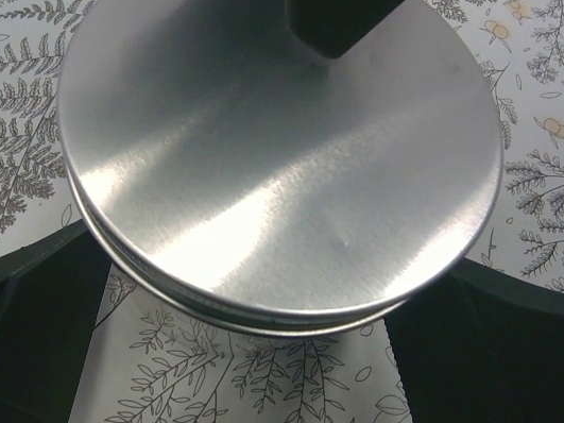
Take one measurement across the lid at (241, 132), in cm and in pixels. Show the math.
Real size ≈ 7.8 cm
Endpoints: (62, 66), (484, 222)
Apparent size = √((484 − 62)² + (222 − 66)²) = 450 px
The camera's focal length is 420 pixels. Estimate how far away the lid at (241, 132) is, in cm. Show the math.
Depth = focal length × real size ÷ apparent size = 420 × 7.8 ÷ 450 = 7.3 cm
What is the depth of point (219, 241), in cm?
6.4
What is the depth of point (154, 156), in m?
0.069
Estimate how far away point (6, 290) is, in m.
0.084
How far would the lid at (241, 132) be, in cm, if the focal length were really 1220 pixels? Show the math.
Depth = focal length × real size ÷ apparent size = 1220 × 7.8 ÷ 450 = 21.1 cm
